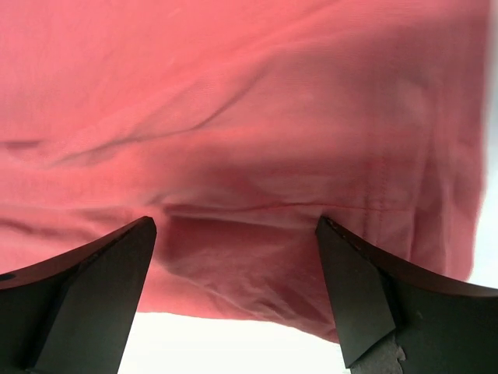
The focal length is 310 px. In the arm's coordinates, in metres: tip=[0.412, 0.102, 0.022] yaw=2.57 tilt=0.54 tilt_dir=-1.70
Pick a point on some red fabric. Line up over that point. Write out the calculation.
Red fabric: at (232, 121)
Spot straight below the gripper: (237, 223)
Gap right in the image ≈ -0.004 m
Gap up in the image ≈ 0.049 m
Image right, in the arm's axes = (cos(yaw), sin(yaw)) = (cos(2.57), sin(2.57)) = (-0.841, 0.541)
Image up, in the arm's axes = (-sin(yaw), cos(yaw)) = (-0.541, -0.841)
Move = gap right × image right + gap up × image up = -0.004 × (-0.841, 0.541) + 0.049 × (-0.541, -0.841) = (-0.023, -0.043) m
Target = tip + move = (0.412, 0.102) + (-0.023, -0.043) = (0.389, 0.059) m
Length of the move = √((-0.023)² + (-0.043)²) = 0.049 m
Lined up before the move (within 0.02 m)? 0.049 ≥ 0.02, so no
